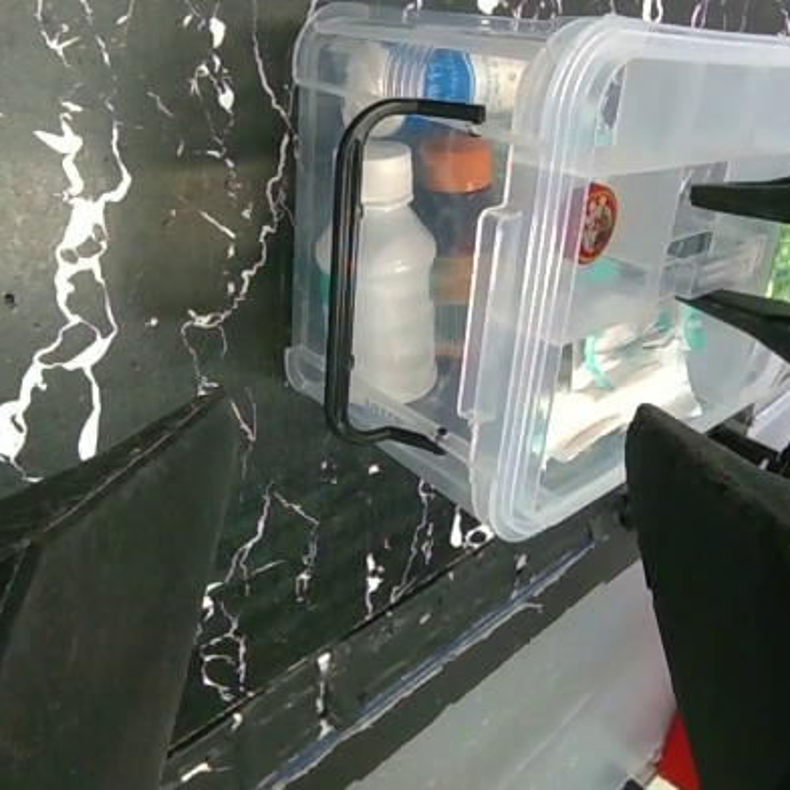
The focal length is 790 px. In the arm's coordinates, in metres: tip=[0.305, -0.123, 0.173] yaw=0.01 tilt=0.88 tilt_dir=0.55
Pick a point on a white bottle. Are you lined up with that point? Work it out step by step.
White bottle: pixel (393, 351)
Spot straight below the gripper: (74, 218)
Error right in the image ≈ 0.085 m
Error up in the image ≈ -0.062 m
Image right, in the arm's axes = (cos(yaw), sin(yaw)) = (cos(0.01), sin(0.01)) = (1.000, 0.010)
Image up, in the arm's axes = (-sin(yaw), cos(yaw)) = (-0.010, 1.000)
Move = error right * image right + error up * image up = 0.085 * (1.000, 0.010) + (-0.062) * (-0.010, 1.000) = (0.086, -0.061) m
New position = tip + move = (0.305, -0.123) + (0.086, -0.061) = (0.391, -0.184) m
Length of the move = sqrt(0.086^2 + (-0.061)^2) = 0.105 m
Lined up (within 0.02 m)? 0.105 >= 0.02, so no
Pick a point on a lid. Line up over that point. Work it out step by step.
Lid: pixel (389, 166)
Spot straight below the gripper: (74, 218)
Error right in the image ≈ 0.097 m
Error up in the image ≈ 0.004 m
Image right, in the arm's axes = (cos(yaw), sin(yaw)) = (cos(0.01), sin(0.01)) = (1.000, 0.010)
Image up, in the arm's axes = (-sin(yaw), cos(yaw)) = (-0.010, 1.000)
Move = error right * image right + error up * image up = 0.097 * (1.000, 0.010) + 0.004 * (-0.010, 1.000) = (0.097, 0.005) m
New position = tip + move = (0.305, -0.123) + (0.097, 0.005) = (0.402, -0.118) m
Length of the move = sqrt(0.097^2 + 0.005^2) = 0.097 m
Lined up before moving (within 0.02 m)? 0.097 >= 0.02, so no
